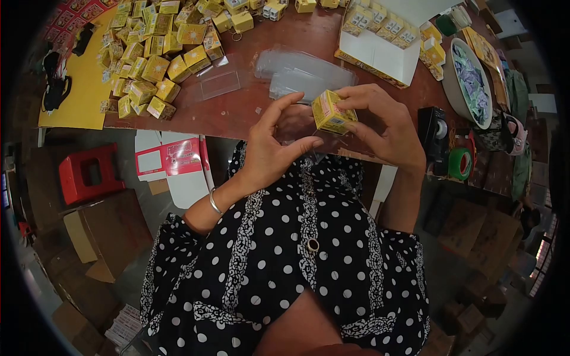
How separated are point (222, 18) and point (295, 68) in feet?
0.712

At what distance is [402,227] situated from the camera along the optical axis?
11.81 inches

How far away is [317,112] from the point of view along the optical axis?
237mm

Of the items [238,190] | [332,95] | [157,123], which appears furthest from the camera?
[157,123]

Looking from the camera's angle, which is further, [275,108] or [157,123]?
[157,123]

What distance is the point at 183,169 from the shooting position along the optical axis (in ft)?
2.592

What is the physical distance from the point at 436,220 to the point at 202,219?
161.4 centimetres

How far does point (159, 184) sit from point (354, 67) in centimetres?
99.4

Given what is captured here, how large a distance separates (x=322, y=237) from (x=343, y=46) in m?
0.426

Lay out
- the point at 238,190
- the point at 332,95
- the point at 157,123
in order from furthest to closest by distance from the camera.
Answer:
the point at 157,123, the point at 238,190, the point at 332,95

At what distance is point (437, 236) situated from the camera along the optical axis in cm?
113.2

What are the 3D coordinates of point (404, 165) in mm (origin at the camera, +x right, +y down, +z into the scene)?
(167, -8, 215)

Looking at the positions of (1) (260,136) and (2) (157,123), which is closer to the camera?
(1) (260,136)

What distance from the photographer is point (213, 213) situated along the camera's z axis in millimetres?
298

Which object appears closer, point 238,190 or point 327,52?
point 238,190

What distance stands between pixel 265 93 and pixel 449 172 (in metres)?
0.621

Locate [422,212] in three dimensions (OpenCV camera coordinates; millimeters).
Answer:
(1033, 308, 1062)

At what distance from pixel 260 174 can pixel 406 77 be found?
469 mm

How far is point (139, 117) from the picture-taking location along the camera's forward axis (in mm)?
343

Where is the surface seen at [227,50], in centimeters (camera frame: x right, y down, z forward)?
(-13.1, -28.2, 34.5)

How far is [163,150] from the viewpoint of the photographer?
0.755 m

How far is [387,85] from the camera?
376 millimetres

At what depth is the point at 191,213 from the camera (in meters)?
0.314
